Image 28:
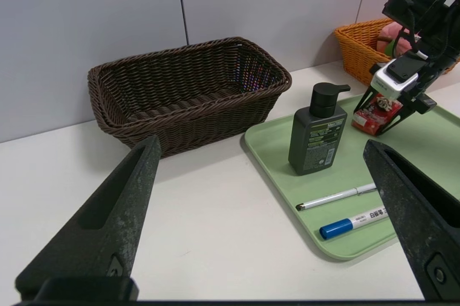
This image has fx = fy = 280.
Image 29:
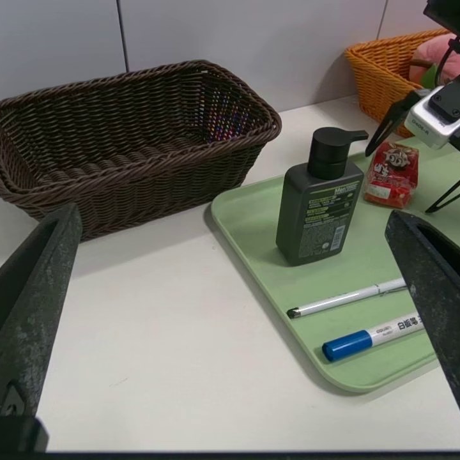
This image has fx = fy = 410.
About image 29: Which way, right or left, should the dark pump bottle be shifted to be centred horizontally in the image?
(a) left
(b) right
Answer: (a)
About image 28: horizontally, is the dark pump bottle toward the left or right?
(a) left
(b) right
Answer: (b)
